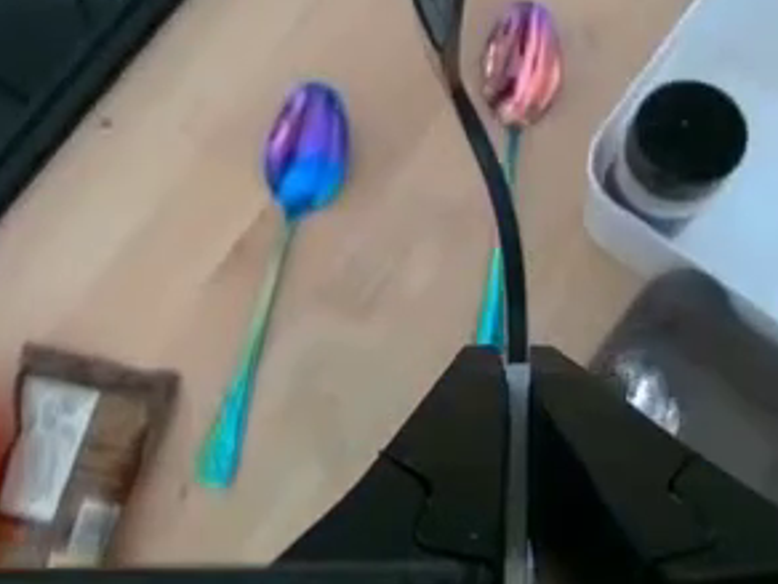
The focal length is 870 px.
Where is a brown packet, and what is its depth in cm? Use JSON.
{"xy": [97, 404], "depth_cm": 41.2}
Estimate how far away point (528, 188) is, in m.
0.451
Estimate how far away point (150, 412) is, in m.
0.415
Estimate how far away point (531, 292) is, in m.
0.437
